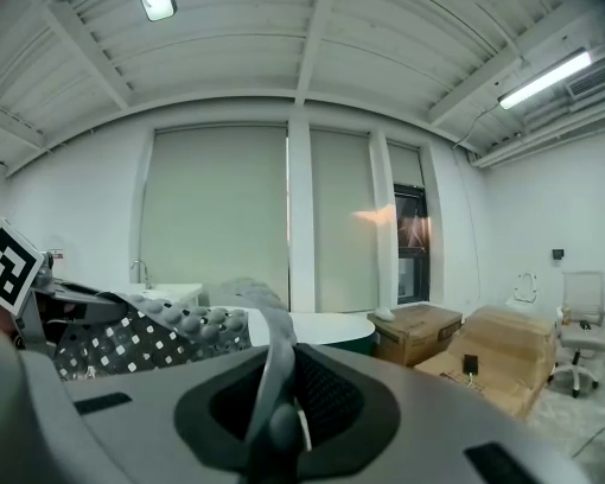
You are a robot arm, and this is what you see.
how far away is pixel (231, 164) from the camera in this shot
roughly 1.76 metres
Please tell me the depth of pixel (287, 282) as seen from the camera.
roughly 1.76 metres
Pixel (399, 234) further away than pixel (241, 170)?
yes
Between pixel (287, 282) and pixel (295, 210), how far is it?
roughly 0.72 metres
